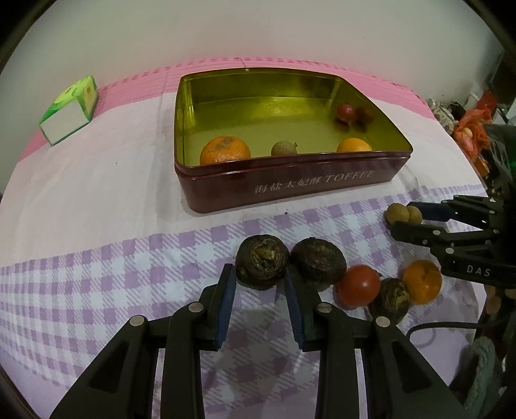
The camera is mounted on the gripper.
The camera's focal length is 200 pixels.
how far between the dark wrinkled fruit seen at (262, 255) and the orange seen at (226, 147)
Answer in a sentence.
It comes to 3 in.

Which one is more in the foreground, the dark wrinkled fruit seen at (262, 255) or the orange seen at (226, 147)? Answer in a sentence.
The dark wrinkled fruit is in front.

